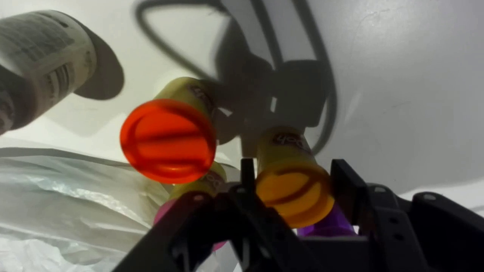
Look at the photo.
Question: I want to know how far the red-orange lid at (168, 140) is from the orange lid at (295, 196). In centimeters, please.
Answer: About 8.0 cm.

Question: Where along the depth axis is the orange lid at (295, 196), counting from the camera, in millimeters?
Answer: About 163 mm.

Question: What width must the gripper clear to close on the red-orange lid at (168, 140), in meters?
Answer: About 0.050 m.

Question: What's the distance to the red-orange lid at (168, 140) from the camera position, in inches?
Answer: About 5.9 in.

